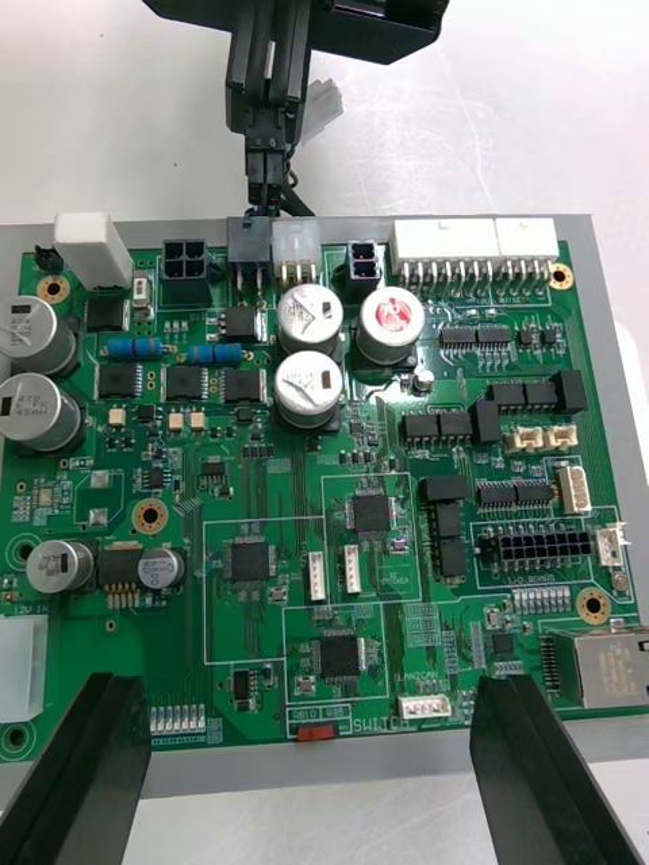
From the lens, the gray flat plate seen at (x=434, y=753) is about 5 inches away.
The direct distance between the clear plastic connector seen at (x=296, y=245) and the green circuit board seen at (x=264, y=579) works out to 4 inches.
